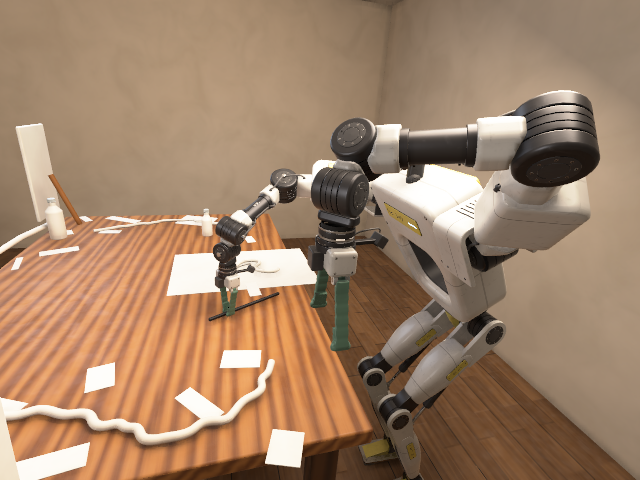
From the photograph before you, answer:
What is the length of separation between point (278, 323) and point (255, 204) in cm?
44.6

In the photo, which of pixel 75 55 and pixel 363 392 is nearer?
pixel 363 392

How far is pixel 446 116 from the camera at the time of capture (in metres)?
2.818

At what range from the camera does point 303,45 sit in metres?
3.499

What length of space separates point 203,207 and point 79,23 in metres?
1.887

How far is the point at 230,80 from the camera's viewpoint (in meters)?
3.433

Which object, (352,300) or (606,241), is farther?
(352,300)

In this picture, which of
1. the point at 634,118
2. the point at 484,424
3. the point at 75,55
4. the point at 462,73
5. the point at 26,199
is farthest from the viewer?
the point at 26,199

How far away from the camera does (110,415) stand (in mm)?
869

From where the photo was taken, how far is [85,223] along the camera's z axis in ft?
6.952

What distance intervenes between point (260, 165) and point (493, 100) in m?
2.351

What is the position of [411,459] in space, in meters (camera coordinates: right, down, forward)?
(0.347, 0.832, 1.310)

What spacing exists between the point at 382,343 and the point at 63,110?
3444 mm

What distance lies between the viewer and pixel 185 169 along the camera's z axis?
3.616 metres

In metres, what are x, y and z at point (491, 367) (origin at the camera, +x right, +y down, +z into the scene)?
(1.122, 0.834, 2.262)

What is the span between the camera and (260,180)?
12.699 feet

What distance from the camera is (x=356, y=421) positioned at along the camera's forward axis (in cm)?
90.2

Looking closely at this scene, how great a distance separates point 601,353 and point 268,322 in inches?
66.14

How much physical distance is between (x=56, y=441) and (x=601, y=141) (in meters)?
2.374

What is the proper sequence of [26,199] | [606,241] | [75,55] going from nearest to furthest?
[606,241], [75,55], [26,199]

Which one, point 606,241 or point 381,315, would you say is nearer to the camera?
point 606,241

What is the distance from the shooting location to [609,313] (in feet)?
5.534

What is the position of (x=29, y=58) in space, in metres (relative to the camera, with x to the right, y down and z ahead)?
(-2.484, -1.552, 2.957)
